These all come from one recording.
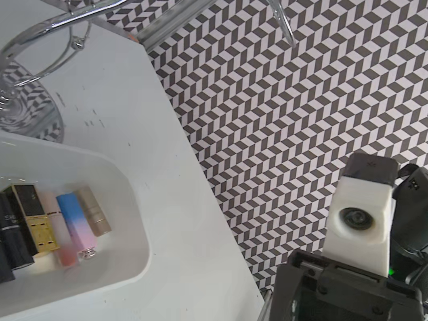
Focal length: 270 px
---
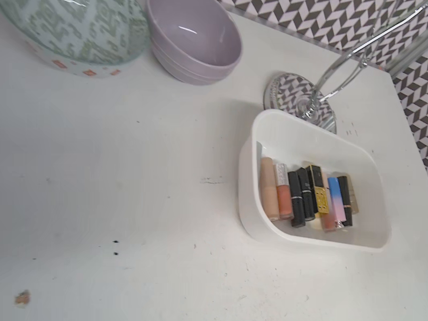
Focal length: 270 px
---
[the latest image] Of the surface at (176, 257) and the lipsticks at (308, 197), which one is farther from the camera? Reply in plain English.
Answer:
The lipsticks at (308, 197), I'd say.
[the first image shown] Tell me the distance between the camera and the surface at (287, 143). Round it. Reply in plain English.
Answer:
About 73 centimetres from the camera.
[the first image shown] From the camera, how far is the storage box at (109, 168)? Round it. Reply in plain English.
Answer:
43 centimetres or so.
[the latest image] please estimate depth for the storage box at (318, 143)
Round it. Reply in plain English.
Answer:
Somewhere near 42 centimetres.
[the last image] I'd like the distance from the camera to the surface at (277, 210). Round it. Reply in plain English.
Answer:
Close to 37 centimetres.
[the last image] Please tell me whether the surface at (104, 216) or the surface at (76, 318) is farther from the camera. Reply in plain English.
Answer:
Looks like the surface at (104, 216).
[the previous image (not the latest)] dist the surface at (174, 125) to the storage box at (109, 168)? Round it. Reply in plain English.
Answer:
Looks like 36 centimetres.
